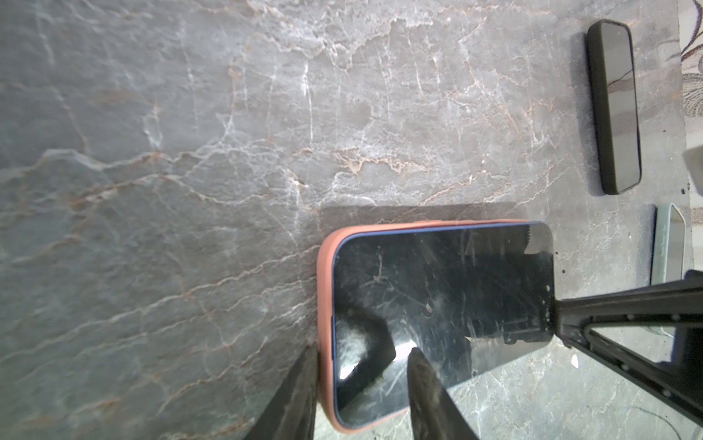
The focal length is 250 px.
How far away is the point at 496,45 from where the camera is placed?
0.162 m

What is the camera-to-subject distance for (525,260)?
13.8 cm

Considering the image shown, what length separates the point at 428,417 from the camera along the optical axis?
63mm

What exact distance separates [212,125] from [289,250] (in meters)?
0.049

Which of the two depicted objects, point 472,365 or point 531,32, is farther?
point 531,32

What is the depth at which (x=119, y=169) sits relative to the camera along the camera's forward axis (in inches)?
2.87

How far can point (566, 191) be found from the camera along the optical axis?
7.97 inches

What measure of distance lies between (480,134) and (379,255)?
0.107m

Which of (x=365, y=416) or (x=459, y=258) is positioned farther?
(x=459, y=258)

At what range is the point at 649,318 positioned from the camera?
0.126 meters

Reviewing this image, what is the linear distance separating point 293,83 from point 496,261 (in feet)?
0.406

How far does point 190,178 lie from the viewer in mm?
81

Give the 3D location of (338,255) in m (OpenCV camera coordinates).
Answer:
(-0.008, 0.013, 0.089)

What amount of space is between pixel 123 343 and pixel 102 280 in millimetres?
18

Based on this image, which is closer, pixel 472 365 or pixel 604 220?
pixel 472 365

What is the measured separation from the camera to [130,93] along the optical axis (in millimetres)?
75

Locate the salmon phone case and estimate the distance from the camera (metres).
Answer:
(326, 290), 0.088 metres

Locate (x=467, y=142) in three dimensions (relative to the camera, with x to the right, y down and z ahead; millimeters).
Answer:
(64, -42, 147)
